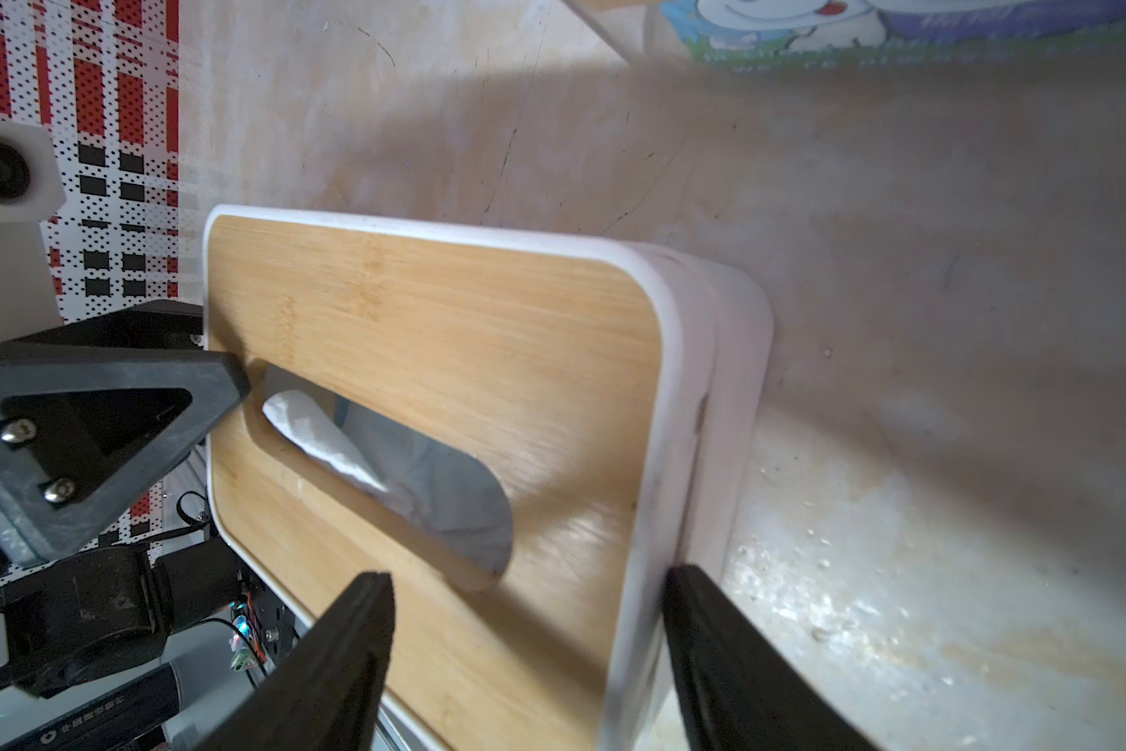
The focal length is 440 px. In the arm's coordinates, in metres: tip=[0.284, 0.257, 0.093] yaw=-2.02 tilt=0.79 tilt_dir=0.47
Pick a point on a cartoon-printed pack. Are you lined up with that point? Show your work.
Cartoon-printed pack: pixel (771, 17)
Where the gripper would land if it went straight down: (531, 598)
Gap right in the image ≈ 0.039 m
Gap up in the image ≈ 0.124 m
Image right, in the arm's axes = (cos(yaw), sin(yaw)) = (cos(-2.02), sin(-2.02)) = (-0.434, -0.901)
Image up, in the arm's axes = (-sin(yaw), cos(yaw)) = (0.901, -0.434)
Move = gap right × image right + gap up × image up = 0.039 × (-0.434, -0.901) + 0.124 × (0.901, -0.434) = (0.095, -0.089) m
Target = tip + move = (0.284, 0.257) + (0.095, -0.089) = (0.379, 0.168) m
Length of the move = √(0.095² + (-0.089)²) = 0.130 m
Lined up (within 0.02 m)? 0.130 ≥ 0.02, so no
